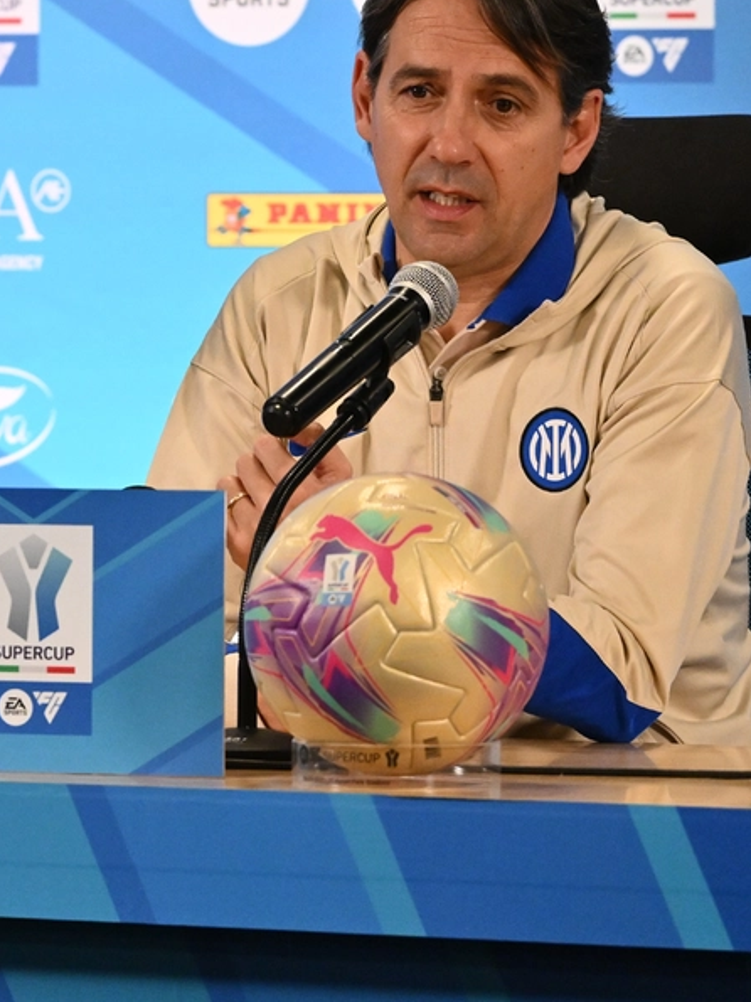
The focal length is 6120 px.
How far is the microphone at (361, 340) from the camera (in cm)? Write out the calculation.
Edges: (278, 437), (448, 271)
Physical span across the view ≈ 18.3 cm
Span in pixels = √((448 - 278)² + (437 - 271)²) = 238 px
Distance = focal length · physical span / span in pixels = 6120 · 18.3 / 238 = 470.6 cm
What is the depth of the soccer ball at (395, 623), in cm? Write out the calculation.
Edges: (244, 623), (548, 623)
Physical span across the view ≈ 22.8 cm
Span in pixels = 548 - 244 = 304 px
Distance = focal length · physical span / span in pixels = 6120 · 22.8 / 304 = 459.0 cm
